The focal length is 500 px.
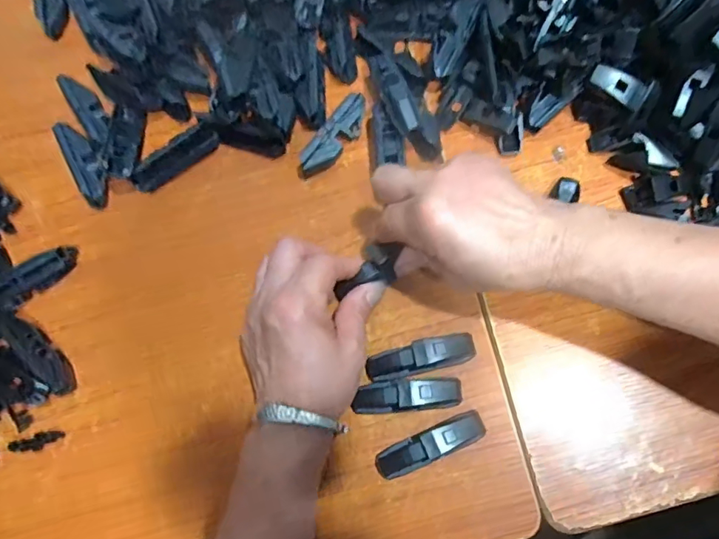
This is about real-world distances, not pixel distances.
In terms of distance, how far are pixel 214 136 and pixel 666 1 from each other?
1.117 feet

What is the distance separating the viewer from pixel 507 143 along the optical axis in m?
0.391

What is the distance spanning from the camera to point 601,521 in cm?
29.4

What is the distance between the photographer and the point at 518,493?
1.014 ft

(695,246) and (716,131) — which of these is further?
(716,131)

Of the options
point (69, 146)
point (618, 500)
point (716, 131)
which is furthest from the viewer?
point (69, 146)

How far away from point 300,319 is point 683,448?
26.8 cm

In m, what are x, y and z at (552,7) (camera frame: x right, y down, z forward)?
(0.138, -0.182, 0.360)

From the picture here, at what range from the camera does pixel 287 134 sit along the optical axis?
1.402 feet

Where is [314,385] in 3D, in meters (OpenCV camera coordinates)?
(-0.026, 0.072, 0.307)

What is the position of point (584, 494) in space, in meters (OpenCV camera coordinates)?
(0.152, 0.151, 0.303)

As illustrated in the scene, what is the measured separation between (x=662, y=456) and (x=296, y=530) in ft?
0.798

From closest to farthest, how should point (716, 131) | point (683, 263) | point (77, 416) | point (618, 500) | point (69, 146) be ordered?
point (683, 263) < point (618, 500) < point (716, 131) < point (77, 416) < point (69, 146)

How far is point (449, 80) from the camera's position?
0.402 meters

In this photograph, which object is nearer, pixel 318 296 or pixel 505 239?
pixel 505 239

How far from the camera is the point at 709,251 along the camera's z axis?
0.243m

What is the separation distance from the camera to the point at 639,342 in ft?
1.079

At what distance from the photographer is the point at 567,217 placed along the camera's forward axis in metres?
0.278

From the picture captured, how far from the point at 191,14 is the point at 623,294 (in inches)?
15.43

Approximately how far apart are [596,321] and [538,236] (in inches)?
4.19

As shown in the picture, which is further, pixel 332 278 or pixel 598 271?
pixel 332 278

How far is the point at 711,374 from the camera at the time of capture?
1.024 feet

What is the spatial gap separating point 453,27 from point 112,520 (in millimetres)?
432
